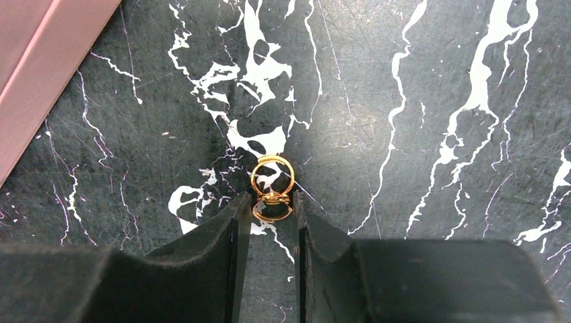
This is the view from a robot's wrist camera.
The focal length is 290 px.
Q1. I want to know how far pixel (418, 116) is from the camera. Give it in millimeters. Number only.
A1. 136

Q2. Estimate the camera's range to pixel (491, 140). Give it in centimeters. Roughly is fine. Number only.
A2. 14

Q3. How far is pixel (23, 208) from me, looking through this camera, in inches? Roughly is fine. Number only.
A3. 6

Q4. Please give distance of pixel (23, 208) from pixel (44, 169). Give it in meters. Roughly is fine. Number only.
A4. 0.03

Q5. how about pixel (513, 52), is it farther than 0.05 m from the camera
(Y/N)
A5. Y.

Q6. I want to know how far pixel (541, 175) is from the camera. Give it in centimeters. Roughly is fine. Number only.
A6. 15

